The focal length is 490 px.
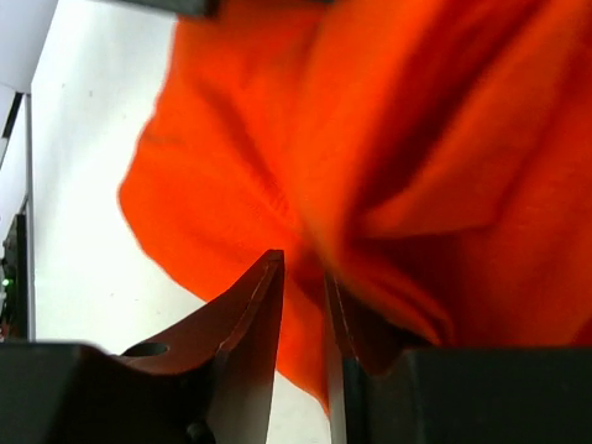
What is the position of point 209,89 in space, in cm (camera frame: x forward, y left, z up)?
(18.4, 3.3, 5.0)

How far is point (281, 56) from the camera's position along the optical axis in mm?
162

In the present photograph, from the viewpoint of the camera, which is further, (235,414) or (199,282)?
(199,282)

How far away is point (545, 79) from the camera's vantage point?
101mm

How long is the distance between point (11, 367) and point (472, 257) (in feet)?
0.331

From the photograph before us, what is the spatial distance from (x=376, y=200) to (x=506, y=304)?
38 millimetres

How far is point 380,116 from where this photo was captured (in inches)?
4.38

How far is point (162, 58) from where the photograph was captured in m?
0.307

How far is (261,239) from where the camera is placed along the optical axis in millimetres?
163

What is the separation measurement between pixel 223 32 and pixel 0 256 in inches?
24.81

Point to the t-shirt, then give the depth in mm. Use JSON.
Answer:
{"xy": [485, 150], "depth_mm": 106}

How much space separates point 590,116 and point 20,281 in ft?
1.936

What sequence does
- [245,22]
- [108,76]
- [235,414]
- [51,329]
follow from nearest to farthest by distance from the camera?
[235,414]
[245,22]
[108,76]
[51,329]

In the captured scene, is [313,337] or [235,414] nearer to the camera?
[235,414]

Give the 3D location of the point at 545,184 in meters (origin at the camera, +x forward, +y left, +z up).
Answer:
(0.103, -0.055, 0.008)

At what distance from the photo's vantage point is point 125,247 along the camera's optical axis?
1.062ft

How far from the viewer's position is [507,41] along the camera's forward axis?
0.107 m

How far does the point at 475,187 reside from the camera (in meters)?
0.108
